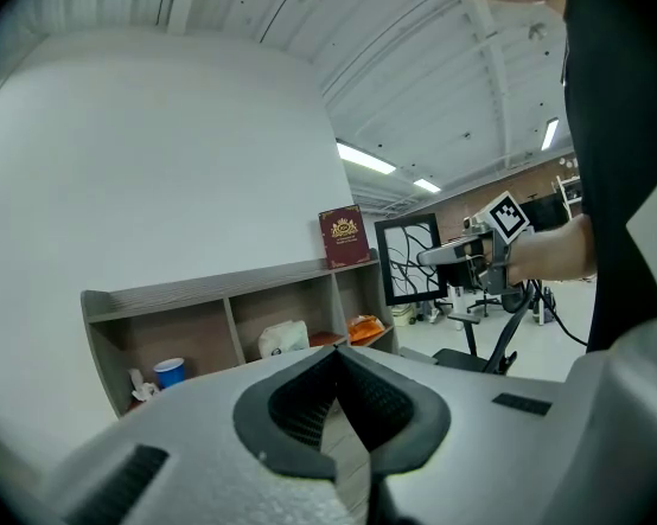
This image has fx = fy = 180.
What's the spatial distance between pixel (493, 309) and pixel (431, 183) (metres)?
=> About 2.81 m
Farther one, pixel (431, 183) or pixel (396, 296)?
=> Pixel (431, 183)
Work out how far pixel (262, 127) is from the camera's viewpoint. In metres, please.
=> About 0.65 m
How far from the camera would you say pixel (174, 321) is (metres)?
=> About 0.38 m
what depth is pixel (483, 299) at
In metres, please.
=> About 2.54 m
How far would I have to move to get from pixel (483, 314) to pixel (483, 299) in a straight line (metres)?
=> About 0.42 m
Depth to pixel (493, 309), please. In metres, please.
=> About 2.26 m
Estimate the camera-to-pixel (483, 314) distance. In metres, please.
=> About 2.27 m
